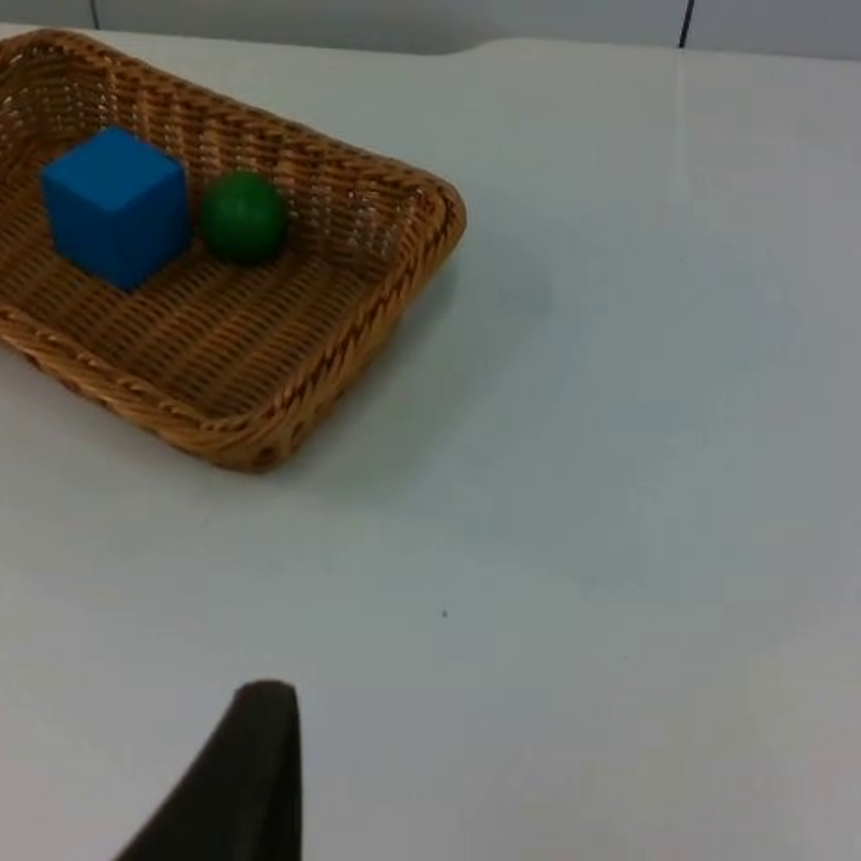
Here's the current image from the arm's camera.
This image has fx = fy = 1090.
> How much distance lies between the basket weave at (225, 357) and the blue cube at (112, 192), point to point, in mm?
about 94mm
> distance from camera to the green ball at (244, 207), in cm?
about 54.4cm
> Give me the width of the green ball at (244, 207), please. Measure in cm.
about 4.3cm
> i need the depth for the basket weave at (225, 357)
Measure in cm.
about 52.8cm
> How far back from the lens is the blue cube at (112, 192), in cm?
about 52.3cm
